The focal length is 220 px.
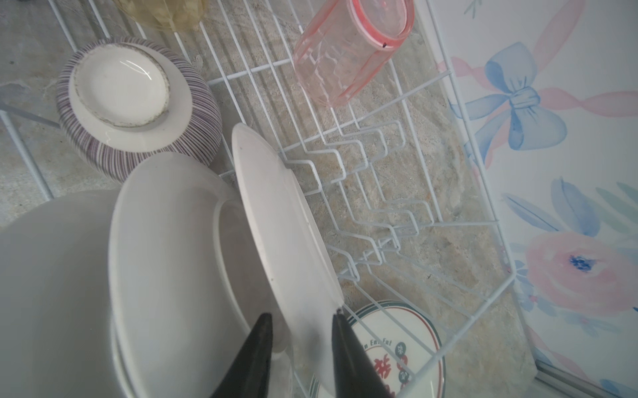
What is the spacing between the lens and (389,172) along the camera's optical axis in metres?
0.32

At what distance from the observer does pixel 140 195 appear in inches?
3.92

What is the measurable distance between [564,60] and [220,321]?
0.44 meters

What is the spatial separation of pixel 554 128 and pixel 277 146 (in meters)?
0.37

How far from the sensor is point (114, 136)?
0.14 meters

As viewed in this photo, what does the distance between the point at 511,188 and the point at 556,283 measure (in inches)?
6.82

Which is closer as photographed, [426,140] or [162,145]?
[162,145]

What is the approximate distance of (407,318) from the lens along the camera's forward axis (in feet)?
0.95

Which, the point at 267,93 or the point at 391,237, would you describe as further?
the point at 391,237

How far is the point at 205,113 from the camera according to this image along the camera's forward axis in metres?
0.18

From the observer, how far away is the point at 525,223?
378mm

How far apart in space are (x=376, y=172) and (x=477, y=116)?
21.6 centimetres

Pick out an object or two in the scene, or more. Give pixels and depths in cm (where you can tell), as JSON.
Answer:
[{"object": "printed plate", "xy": [389, 330], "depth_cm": 29.3}, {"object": "end plate", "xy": [276, 213]}]

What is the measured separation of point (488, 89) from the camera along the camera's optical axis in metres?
0.34

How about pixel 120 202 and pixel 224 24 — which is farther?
pixel 224 24

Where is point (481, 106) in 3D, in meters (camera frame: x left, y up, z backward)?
(-0.287, 0.140, -0.356)

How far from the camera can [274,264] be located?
0.289 feet

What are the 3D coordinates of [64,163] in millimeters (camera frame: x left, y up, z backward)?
(203, 29, -191)
